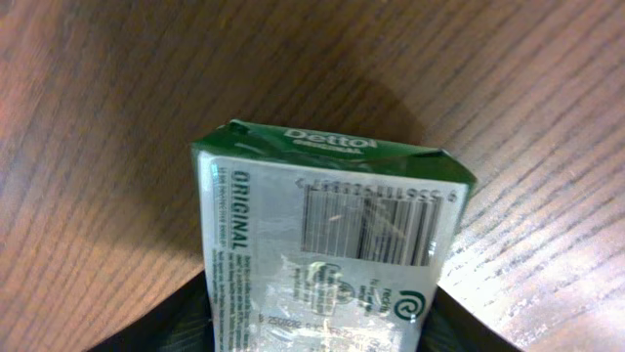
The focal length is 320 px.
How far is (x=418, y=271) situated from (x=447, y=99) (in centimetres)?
4.3

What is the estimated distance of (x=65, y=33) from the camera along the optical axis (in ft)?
0.28

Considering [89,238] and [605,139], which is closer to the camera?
[605,139]

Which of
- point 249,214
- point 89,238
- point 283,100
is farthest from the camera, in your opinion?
point 89,238

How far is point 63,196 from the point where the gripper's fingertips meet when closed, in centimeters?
8.5

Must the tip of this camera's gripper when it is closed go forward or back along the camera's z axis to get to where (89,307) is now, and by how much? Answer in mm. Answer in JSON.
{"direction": "forward", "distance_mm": 25}

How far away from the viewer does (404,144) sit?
79 mm

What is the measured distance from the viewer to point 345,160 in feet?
0.21

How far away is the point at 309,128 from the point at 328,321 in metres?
0.05

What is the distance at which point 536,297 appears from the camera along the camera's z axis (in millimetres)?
97

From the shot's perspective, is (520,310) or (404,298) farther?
(520,310)

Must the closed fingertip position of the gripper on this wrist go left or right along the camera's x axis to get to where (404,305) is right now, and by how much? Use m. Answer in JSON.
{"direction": "right", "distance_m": 0.021}

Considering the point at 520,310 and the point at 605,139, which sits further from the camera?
the point at 520,310

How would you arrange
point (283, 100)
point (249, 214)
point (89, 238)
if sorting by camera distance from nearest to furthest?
point (249, 214), point (283, 100), point (89, 238)

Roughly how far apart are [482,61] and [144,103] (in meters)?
0.09

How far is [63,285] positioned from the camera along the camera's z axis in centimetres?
11.7

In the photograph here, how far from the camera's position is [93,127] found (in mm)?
93

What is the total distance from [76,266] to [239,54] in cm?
9.7

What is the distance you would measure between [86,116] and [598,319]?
16.6cm

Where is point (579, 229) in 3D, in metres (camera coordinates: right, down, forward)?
(0.076, 0.015, 0.088)

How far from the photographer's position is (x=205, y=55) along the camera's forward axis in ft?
0.27

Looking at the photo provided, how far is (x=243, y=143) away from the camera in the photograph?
6.6 centimetres

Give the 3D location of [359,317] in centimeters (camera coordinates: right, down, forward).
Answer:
(1.1, 3.2, 7.0)

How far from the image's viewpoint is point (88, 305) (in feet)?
0.39

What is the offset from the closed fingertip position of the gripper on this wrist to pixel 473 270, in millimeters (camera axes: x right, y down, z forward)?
(50, -6, 1)

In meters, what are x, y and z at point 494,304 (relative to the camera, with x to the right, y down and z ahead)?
(0.059, 0.041, 0.100)
